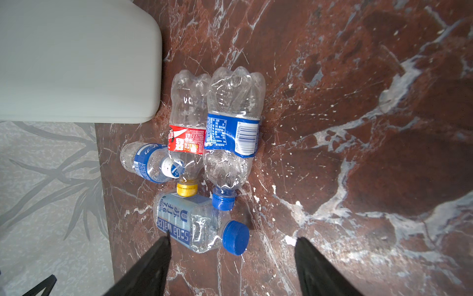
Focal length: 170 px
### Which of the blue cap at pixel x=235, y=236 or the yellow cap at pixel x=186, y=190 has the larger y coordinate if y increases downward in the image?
the blue cap

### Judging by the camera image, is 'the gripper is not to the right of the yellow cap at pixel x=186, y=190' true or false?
false

